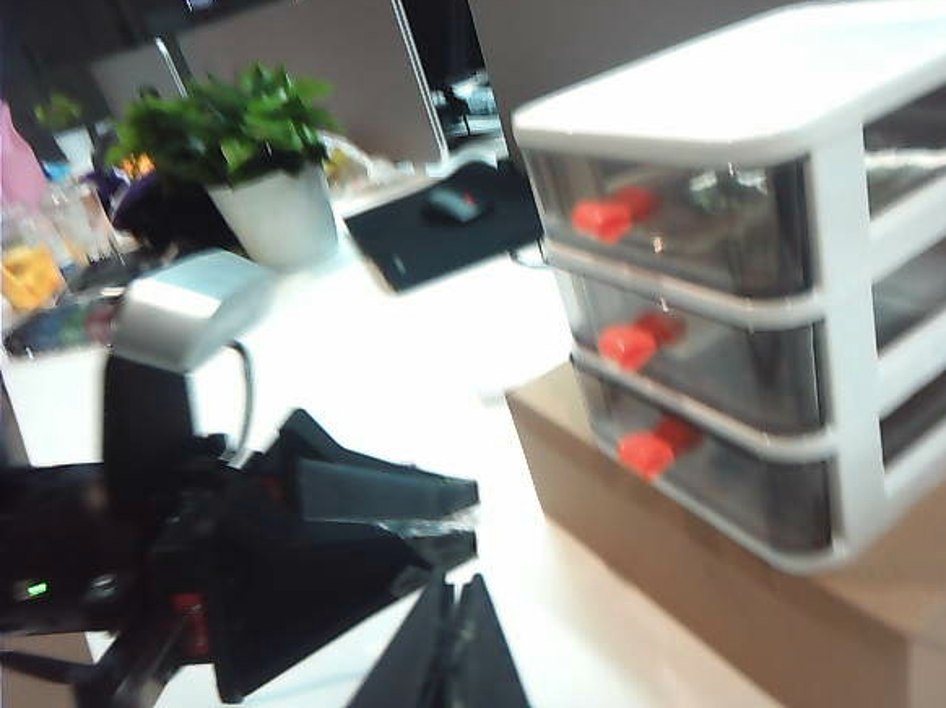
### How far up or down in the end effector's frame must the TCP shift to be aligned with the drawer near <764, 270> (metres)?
down by 0.021 metres

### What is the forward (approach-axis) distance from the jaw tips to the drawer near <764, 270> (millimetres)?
~132 millimetres

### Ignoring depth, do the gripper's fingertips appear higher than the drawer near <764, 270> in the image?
no

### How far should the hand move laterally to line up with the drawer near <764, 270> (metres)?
right by 0.075 metres

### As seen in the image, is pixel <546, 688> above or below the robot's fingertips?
below

